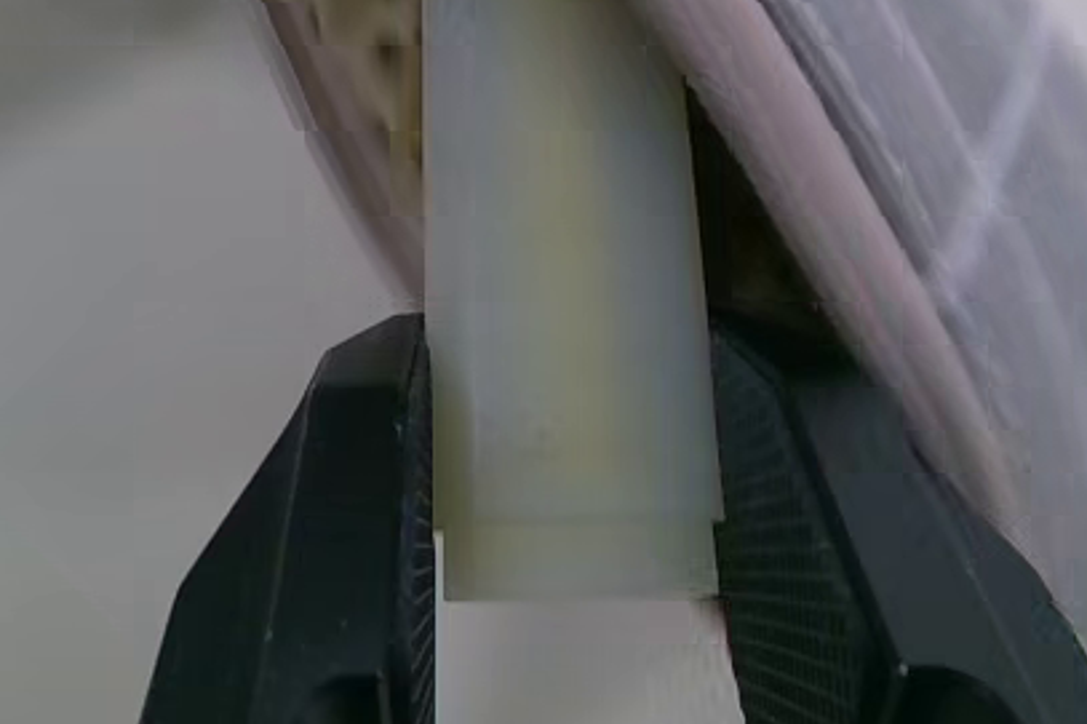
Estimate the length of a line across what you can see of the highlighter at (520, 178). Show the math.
Actual size ~ 2.2 cm
Opposite edges: (424, 183), (693, 170)
Size in pixels = sqrt((693 - 424)**2 + (183 - 170)**2) = 269 px
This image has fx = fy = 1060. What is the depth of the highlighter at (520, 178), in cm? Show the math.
Depth = focal length * actual size / size in pixels = 1060 * 2.2 / 269 = 8.7 cm
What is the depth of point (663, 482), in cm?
8.2
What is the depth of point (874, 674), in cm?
5.9
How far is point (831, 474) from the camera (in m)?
0.07
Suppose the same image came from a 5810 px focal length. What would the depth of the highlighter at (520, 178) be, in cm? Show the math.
Depth = focal length * actual size / size in pixels = 5810 * 2.2 / 269 = 47.5 cm
